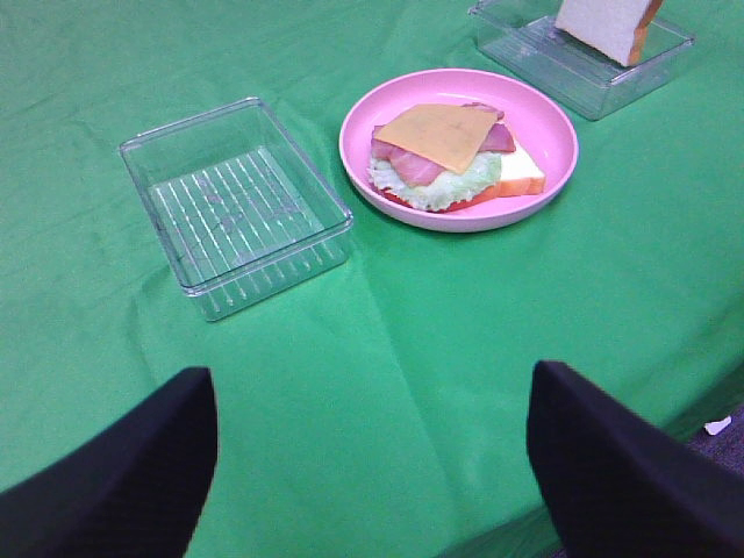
For the fingers to line up with the sandwich at column 440, row 157, the hand should shift 0.064 m to the right.
Depth-wise, along the approach, the sandwich at column 440, row 157 lies in front of the fingers by 0.371 m.
